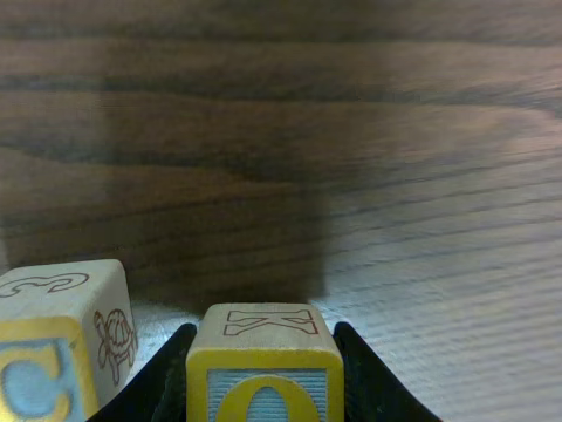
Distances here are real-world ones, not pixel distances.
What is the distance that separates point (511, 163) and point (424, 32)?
43 millimetres

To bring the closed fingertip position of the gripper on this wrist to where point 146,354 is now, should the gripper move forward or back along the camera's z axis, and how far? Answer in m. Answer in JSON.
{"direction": "back", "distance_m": 0.019}

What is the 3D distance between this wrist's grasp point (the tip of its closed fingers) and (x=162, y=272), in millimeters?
31

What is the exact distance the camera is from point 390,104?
9.9cm

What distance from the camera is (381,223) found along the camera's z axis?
0.10 m

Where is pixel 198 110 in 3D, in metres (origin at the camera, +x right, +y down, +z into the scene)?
(-0.020, -0.025, 0.092)

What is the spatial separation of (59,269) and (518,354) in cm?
13.6

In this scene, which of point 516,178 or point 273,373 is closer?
point 273,373

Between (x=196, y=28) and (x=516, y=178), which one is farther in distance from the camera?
(x=516, y=178)

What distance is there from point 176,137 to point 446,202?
7.4cm

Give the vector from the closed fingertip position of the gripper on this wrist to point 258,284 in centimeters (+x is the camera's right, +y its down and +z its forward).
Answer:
(0.0, -1.4, 1.0)

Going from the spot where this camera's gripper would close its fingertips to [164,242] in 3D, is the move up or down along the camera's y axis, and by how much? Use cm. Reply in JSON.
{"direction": "up", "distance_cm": 2.6}

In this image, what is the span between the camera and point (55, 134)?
89 mm

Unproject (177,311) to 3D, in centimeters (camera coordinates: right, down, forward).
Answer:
(-2.9, 2.8, 10.3)

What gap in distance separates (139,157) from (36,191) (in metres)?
0.03

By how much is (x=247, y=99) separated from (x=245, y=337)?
0.06 m

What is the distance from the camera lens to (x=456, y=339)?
11.7 cm

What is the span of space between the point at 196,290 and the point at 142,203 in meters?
0.03

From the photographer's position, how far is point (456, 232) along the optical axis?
10.9 cm

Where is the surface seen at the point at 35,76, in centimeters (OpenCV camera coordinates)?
(-5.8, -3.2, 8.5)

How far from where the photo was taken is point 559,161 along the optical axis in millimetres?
109

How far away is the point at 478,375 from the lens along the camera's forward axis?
121 millimetres

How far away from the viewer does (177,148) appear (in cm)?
9.4

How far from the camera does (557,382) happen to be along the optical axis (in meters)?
0.13
